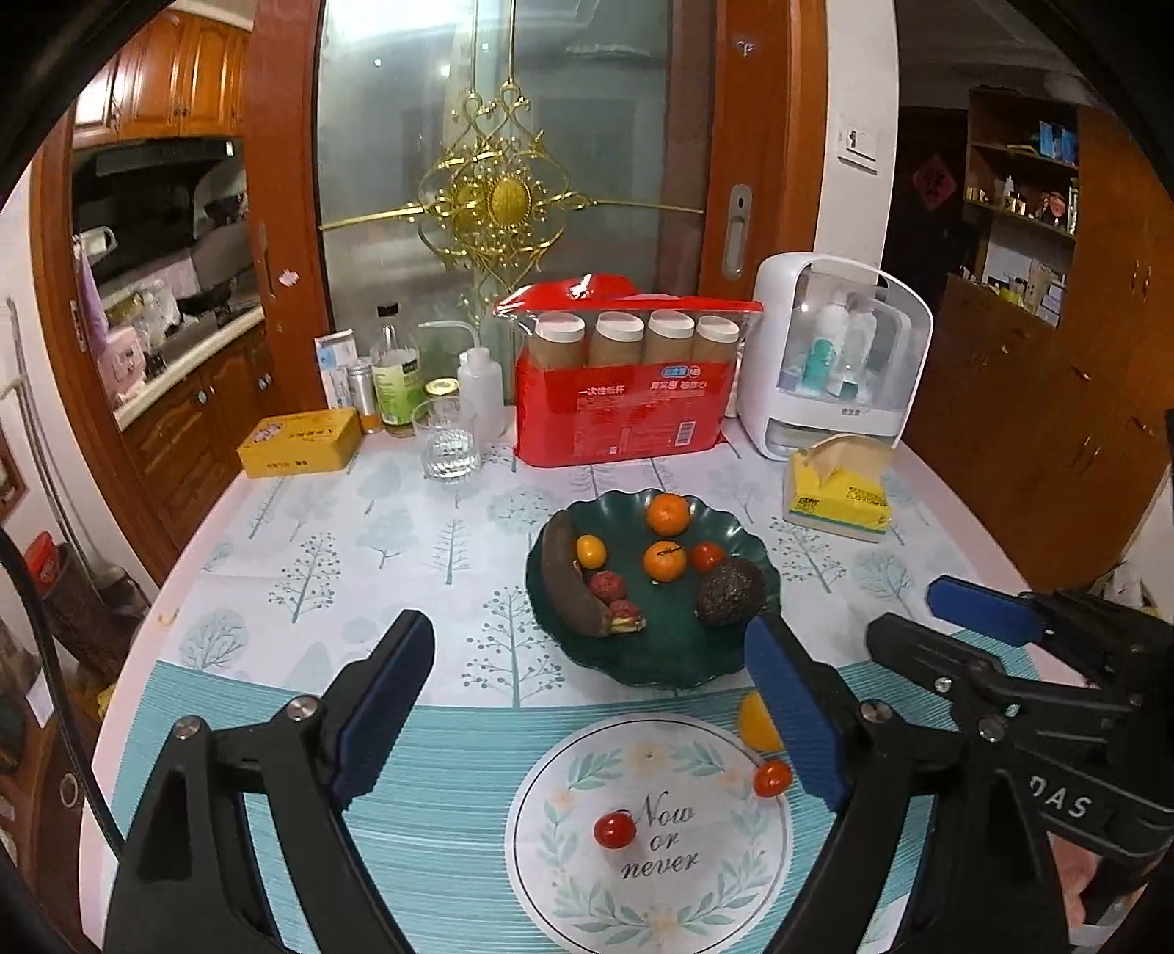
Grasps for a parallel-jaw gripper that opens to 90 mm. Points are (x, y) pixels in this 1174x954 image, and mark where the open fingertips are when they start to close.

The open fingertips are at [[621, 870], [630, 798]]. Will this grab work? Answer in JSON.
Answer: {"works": true}

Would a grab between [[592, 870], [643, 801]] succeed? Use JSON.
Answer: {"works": true}

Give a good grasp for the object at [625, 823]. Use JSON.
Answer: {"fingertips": [[583, 817], [645, 848]]}

